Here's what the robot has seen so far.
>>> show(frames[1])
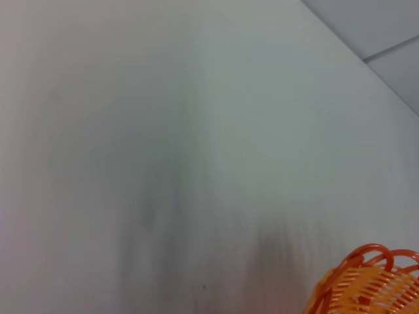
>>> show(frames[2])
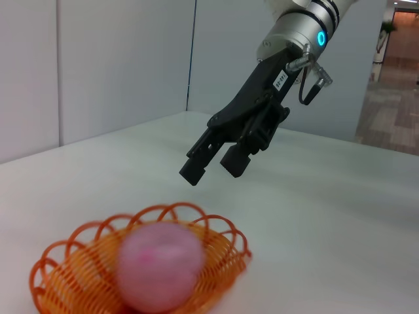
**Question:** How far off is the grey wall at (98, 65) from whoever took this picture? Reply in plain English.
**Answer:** Maybe 0.601 m.

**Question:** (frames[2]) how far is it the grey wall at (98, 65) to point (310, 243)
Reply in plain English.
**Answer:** The distance is about 0.404 m.

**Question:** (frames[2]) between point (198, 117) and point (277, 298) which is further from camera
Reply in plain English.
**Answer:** Point (198, 117), by depth.

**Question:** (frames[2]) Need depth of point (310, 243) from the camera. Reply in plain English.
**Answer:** I'd estimate 0.385 m.

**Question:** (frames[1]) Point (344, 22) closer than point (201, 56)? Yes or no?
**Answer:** no

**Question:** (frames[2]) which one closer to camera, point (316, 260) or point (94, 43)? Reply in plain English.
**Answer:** The closer one is point (316, 260).

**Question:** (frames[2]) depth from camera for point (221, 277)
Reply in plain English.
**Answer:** The camera is 0.295 m from point (221, 277).

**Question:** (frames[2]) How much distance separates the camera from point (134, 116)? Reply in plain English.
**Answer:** 0.706 m or so.

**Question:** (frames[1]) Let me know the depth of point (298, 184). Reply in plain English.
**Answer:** Roughly 0.294 m.

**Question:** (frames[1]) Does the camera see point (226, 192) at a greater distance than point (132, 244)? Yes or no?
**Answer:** yes

